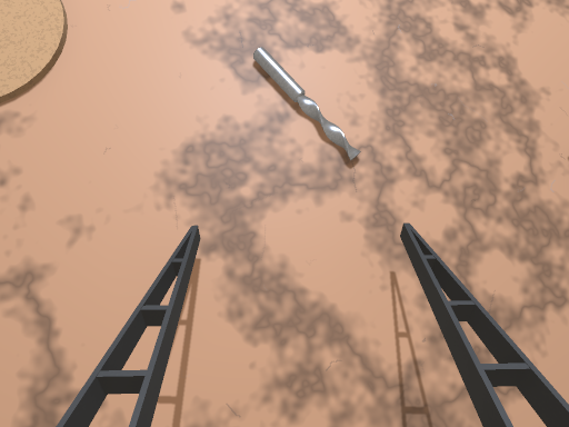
Point 317,250 — depth? Reply in plain English.

From the viewpoint of this photo, point 317,250 is 17.4cm away.

How far does point 250,20 lie from the point of view of this shot? Reply in plain English.

Point 250,20 appears at a camera distance of 20.4cm.

What is the true 3D distance from point 250,20 to point 140,200? Reply in plain English.

The estimated distance from point 140,200 to point 250,20 is 12.5cm.

What's the camera's distance to point 543,206? Reply in plain English.

The range from the camera to point 543,206 is 19.4cm.

What's the z-distance of point 273,147 from the camera? Reply in plain English.

The range from the camera to point 273,147 is 18.5cm.

Identify whichever of point 302,376 and point 527,237 lies farther from the camera. Reply in plain English.

Seen from the camera, of point 302,376 and point 527,237 the further one is point 527,237.

How far does point 527,237 sit from point 302,376? Reply in plain English.

Going straight from point 302,376 to point 527,237 covers 14.3cm.

How far into the scene is point 140,200, counting from the camera? Reply in plain English.

The picture puts point 140,200 at a depth of 17.1cm.

